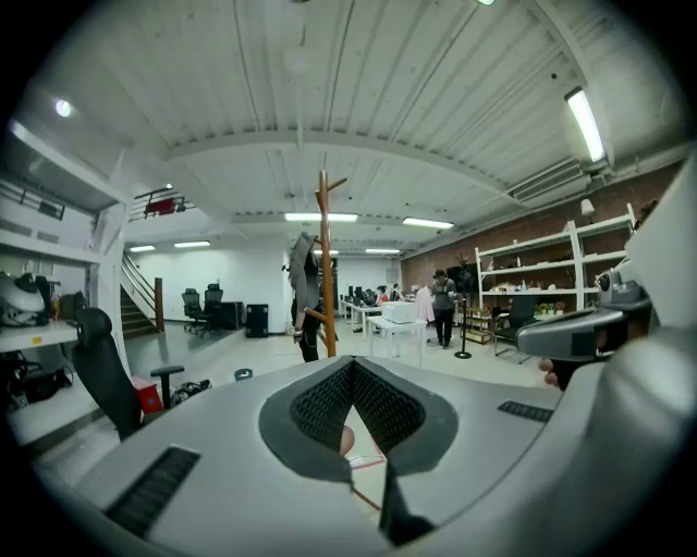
1. Of the spot at pixel 351,200 and the spot at pixel 494,362, which one is farther from the camera? Tell me briefly.
I think the spot at pixel 351,200.
2. Work out how far the spot at pixel 476,378 is from the camera's viewpoint. Round it. Tell me briefly.
The camera is 1.6 meters from the spot at pixel 476,378.
3. In the actual world, the spot at pixel 272,295 is how far from the spot at pixel 476,378? Round it. Tell me briefly.
Around 4.5 meters, point to point.
4. Q: distance between the spot at pixel 488,185 and the spot at pixel 293,183? Round it. Tell me briefly.
Somewhere around 2.9 meters.
5. Could you estimate how far the spot at pixel 293,183 is from the camera? Round it. Tell me briefly.
It's about 2.2 meters away.
6. Which lies at a shorter distance from the camera: the spot at pixel 488,185 or the spot at pixel 447,181? Tell me briefly.
the spot at pixel 488,185
